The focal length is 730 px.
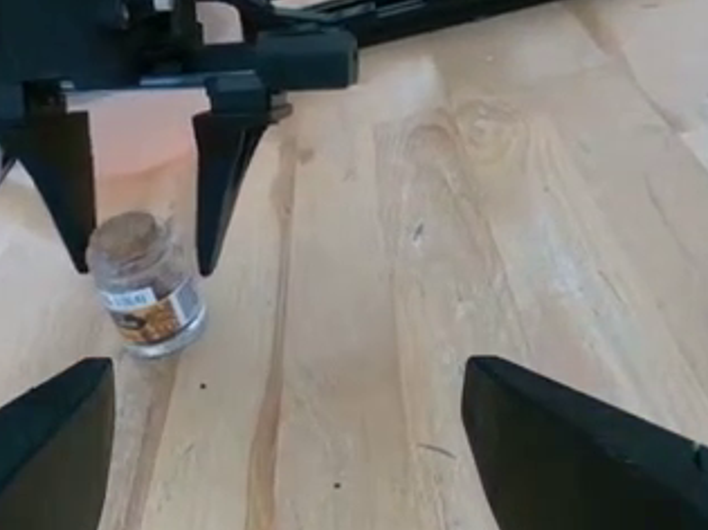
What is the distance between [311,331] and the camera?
31.2cm

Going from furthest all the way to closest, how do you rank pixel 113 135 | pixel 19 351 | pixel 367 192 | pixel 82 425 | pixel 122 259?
1. pixel 113 135
2. pixel 367 192
3. pixel 19 351
4. pixel 122 259
5. pixel 82 425

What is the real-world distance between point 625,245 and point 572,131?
0.10 m

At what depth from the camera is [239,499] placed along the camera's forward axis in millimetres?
247

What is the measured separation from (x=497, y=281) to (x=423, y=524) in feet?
0.39

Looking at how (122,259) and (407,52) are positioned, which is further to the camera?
(407,52)

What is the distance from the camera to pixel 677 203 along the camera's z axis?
0.34m

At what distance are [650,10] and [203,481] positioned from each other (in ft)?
1.37

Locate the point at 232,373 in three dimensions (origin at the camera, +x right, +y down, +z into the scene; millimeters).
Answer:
(-51, 45, 298)

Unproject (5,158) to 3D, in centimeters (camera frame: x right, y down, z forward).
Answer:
(-28.0, -8.6, 54.3)

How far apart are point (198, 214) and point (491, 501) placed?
0.21 meters

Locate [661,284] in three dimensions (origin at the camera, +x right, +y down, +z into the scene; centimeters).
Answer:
(11.2, 0.7, 29.6)

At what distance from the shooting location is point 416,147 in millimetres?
421

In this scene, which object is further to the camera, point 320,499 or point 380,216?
point 380,216

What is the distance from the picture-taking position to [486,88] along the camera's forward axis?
1.511ft

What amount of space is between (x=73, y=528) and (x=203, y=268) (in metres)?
0.23

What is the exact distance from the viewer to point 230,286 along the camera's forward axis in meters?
0.35

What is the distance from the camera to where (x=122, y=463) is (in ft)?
0.88

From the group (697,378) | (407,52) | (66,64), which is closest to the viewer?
(66,64)

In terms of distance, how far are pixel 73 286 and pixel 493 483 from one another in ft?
1.07

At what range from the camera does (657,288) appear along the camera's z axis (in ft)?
0.97

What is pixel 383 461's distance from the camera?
0.25 metres

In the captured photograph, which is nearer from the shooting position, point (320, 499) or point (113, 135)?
point (320, 499)
